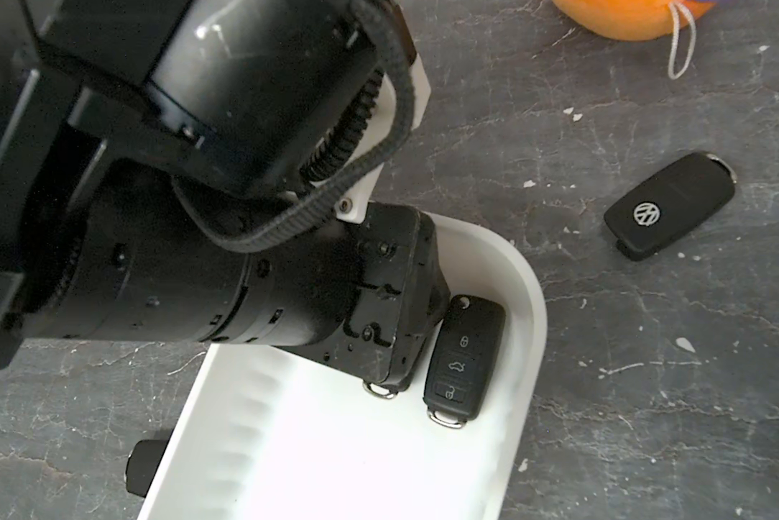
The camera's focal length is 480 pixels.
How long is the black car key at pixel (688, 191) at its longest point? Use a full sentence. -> Taking its longest dimension, the black car key at pixel (688, 191) measures about 68 millimeters.
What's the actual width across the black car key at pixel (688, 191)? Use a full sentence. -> The black car key at pixel (688, 191) is approximately 35 millimeters in width.
